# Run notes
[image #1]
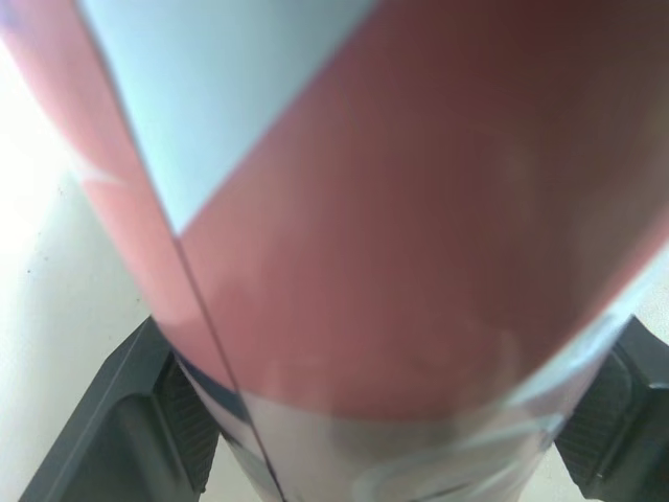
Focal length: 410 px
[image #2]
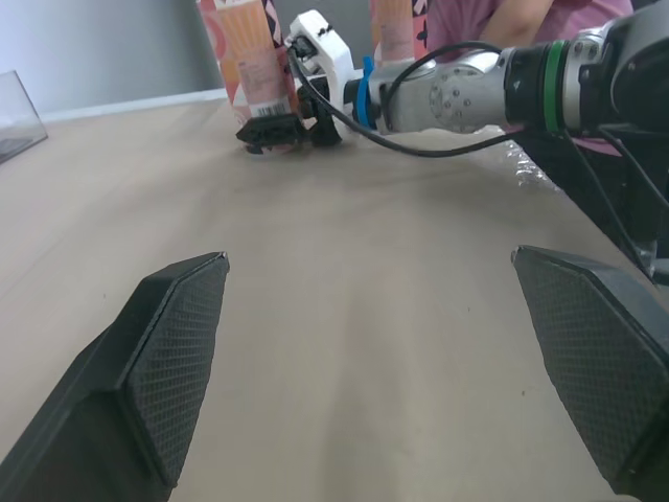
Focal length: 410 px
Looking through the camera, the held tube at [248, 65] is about 40 cm away.
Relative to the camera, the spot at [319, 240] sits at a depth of 32 cm.
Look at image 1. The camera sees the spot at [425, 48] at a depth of 4 cm.
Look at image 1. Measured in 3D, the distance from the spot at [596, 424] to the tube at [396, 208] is 5 cm.
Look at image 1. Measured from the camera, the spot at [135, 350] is 7 cm away.
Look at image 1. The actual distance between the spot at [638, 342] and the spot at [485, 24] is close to 5 cm.
